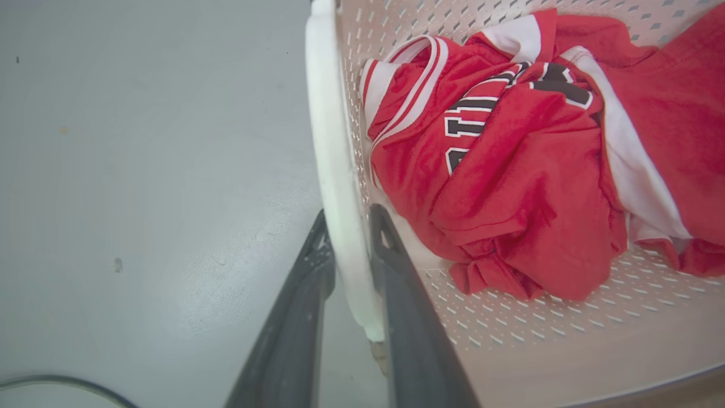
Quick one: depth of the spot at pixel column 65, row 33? 25.5 centimetres from the camera.
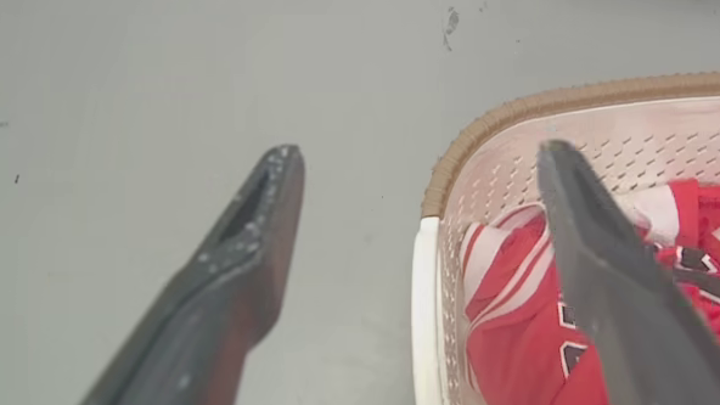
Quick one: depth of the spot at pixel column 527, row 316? 35.2 centimetres from the camera.
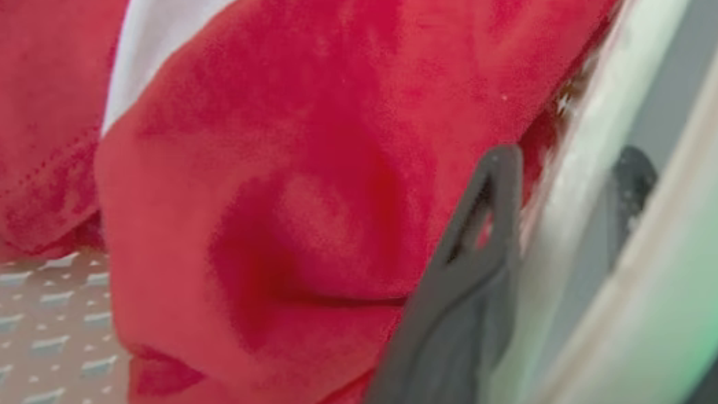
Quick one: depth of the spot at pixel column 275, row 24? 16.2 centimetres from the camera.
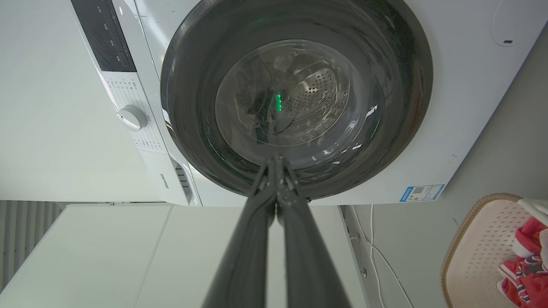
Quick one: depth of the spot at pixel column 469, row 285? 44.2 centimetres from the camera.
